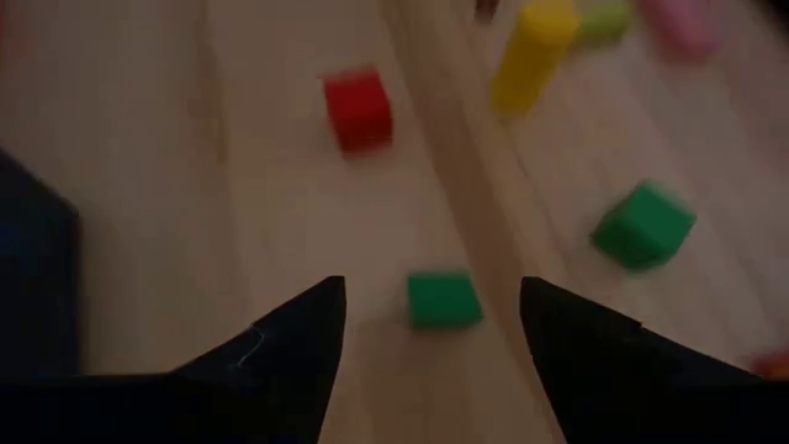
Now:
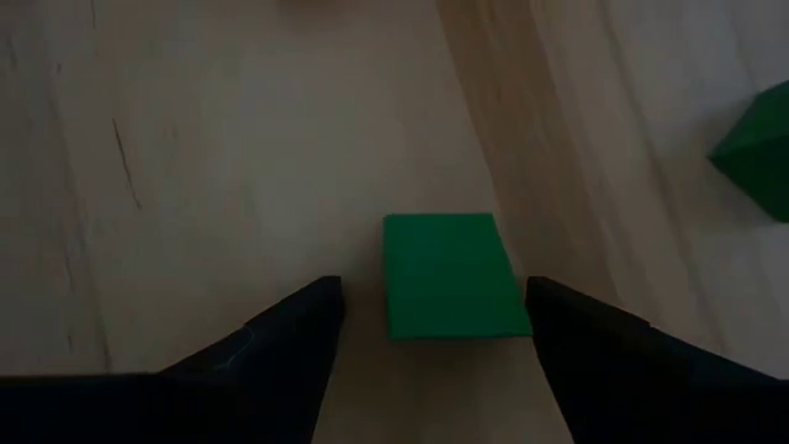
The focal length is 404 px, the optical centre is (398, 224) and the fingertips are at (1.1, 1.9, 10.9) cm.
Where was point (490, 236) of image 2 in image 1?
[465, 283]
